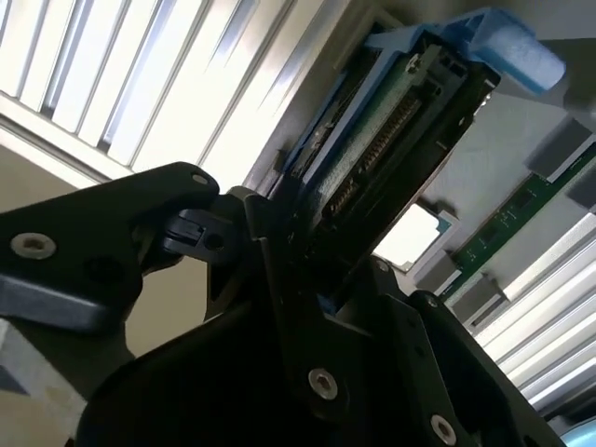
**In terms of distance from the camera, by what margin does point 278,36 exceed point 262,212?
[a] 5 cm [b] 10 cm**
[b] 10 cm

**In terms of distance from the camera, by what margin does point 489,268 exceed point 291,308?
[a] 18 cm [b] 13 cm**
[a] 18 cm

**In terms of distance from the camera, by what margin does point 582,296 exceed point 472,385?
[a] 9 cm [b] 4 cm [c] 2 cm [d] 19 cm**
[d] 19 cm

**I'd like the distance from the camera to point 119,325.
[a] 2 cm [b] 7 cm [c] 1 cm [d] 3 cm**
[b] 7 cm

